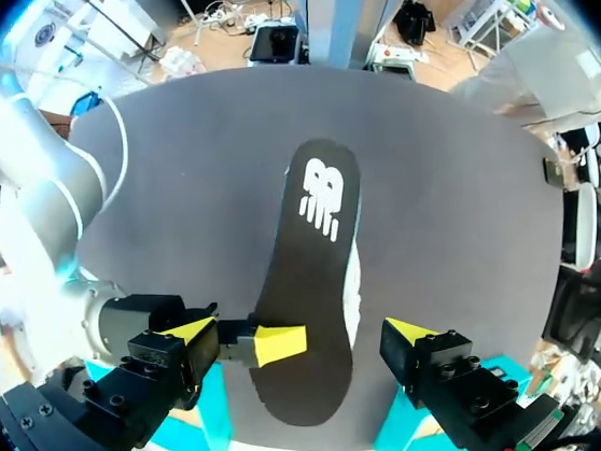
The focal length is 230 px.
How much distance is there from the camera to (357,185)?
164 millimetres

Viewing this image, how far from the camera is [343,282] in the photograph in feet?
0.526

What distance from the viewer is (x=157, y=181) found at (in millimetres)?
410

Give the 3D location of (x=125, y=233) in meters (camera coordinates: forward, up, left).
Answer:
(0.418, -0.012, 0.409)

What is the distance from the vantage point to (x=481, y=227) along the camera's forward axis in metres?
0.376

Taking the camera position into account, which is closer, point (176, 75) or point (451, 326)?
point (451, 326)

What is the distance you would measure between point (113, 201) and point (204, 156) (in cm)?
28.0

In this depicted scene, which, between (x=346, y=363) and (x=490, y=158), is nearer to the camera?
(x=346, y=363)

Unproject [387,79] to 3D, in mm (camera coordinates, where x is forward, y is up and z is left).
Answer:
(382, 310, -180)

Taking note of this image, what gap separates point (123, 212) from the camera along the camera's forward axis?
0.417 m

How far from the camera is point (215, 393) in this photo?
366mm

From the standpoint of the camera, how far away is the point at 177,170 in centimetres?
40.7

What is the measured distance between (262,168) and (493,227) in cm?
51.1

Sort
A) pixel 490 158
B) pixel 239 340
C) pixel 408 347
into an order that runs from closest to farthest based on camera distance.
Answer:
1. pixel 408 347
2. pixel 239 340
3. pixel 490 158

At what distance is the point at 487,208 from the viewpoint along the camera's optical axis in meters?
0.374

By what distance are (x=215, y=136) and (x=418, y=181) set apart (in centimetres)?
39.7

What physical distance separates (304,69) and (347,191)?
37.3 cm

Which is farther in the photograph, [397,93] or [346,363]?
[397,93]

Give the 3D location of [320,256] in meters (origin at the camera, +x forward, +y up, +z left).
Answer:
(0.161, -0.022, -0.014)

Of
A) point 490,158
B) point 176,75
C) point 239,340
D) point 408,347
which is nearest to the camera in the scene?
point 408,347

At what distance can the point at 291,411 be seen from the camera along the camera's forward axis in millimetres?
161

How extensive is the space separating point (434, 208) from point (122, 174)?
2.266ft

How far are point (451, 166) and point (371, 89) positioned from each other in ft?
0.735
